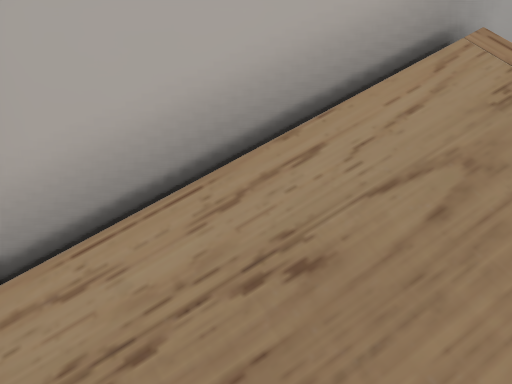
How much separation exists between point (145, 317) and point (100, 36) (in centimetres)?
9.3

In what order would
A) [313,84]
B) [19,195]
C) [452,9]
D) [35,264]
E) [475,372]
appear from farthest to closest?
[452,9] → [313,84] → [35,264] → [19,195] → [475,372]

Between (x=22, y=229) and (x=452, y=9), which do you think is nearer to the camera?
(x=22, y=229)

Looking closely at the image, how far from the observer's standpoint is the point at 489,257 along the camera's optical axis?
6.24 inches

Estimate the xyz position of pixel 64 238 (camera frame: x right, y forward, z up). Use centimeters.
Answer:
(-8.1, 18.6, -2.0)

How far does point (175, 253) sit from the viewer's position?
0.17 metres

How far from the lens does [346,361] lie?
0.14 m

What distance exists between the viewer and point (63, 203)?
173mm

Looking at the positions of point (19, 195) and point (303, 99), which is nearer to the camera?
point (19, 195)

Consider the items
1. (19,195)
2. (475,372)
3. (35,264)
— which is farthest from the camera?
(35,264)

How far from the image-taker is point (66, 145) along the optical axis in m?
0.16

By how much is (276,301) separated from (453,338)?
0.192 ft

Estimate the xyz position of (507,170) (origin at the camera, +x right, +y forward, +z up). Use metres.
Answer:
(0.103, 0.181, 0.009)

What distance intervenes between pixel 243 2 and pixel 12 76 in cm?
8.0

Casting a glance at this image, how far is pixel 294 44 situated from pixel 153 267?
0.11m

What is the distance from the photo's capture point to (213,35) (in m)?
0.16

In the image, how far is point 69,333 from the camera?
150mm

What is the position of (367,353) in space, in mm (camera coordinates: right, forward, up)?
(36, 141, -52)

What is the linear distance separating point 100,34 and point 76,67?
13 mm

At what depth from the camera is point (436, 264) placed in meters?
0.16

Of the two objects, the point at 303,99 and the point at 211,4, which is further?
the point at 303,99

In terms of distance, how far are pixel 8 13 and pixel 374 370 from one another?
0.15 meters

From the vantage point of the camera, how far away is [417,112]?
203mm
